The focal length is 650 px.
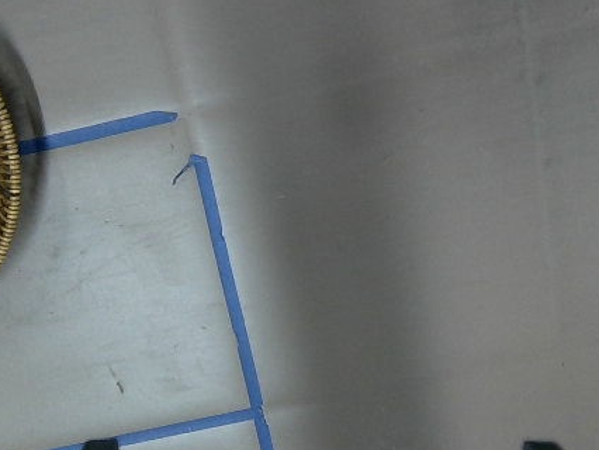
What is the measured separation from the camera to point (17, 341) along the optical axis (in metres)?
0.472

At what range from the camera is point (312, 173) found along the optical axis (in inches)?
18.40

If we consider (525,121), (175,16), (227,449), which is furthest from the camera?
(227,449)

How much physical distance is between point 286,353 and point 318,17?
243 mm

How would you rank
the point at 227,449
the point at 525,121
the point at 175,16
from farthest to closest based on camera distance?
the point at 227,449
the point at 525,121
the point at 175,16

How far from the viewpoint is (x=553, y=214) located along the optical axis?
0.487 meters

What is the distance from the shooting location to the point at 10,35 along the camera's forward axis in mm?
432

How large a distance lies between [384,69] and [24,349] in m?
0.332

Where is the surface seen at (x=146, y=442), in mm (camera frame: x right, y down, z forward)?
(-119, 170, 497)

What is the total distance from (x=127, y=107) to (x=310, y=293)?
18.7 centimetres

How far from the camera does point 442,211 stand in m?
0.480

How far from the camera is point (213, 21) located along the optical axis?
44.2cm

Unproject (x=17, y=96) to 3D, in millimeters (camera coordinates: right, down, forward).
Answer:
(-194, -89, 440)

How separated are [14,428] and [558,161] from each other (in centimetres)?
45.2

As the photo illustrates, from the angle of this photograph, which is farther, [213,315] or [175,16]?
[213,315]

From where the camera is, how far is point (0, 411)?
0.482 metres

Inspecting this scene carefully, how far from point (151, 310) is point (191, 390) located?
0.071 meters

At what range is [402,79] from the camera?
1.509 feet

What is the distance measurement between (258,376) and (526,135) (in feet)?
0.859

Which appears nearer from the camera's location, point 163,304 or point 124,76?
point 124,76

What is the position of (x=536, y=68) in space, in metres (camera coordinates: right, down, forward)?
(0.162, -0.108, 0.466)

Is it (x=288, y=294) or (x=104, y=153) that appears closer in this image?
(x=104, y=153)

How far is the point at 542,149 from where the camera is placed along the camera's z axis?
477 mm
